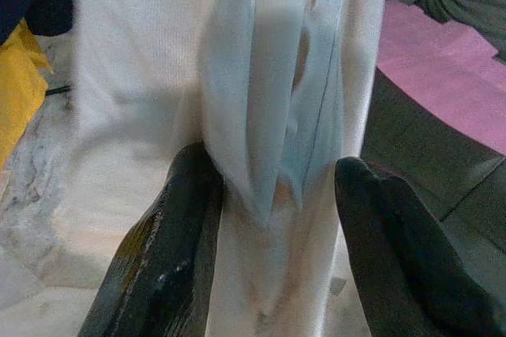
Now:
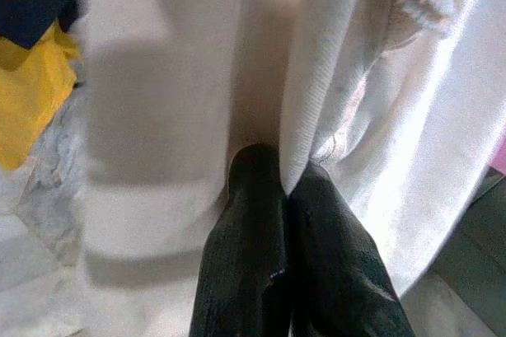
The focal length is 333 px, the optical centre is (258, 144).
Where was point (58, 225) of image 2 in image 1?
[38, 242]
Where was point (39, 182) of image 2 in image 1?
[15, 198]
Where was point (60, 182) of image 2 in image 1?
[38, 197]
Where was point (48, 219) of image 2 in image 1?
[27, 237]
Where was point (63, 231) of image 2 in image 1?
[45, 248]
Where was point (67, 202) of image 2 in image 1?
[47, 218]
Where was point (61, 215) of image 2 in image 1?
[41, 232]
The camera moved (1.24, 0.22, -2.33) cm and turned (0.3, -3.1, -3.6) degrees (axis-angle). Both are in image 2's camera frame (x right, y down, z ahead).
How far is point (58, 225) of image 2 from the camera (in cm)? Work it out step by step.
Same point in image 1: (38, 242)
Lens distortion: small
Without the rotation = (38, 242) rotated by (-0.3, 3.1, 3.6) degrees = (57, 228)
Shift in y = 228 - 225 = 3 px, too small to triangulate
Depth ~ 80.3 cm
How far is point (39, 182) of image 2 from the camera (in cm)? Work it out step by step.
Same point in image 1: (15, 198)
Lens distortion: small
Without the rotation = (15, 198) rotated by (-0.3, 3.1, 3.6) degrees = (39, 184)
Shift in y = 184 - 182 = 2 px, too small to triangulate
Depth ~ 86.9 cm
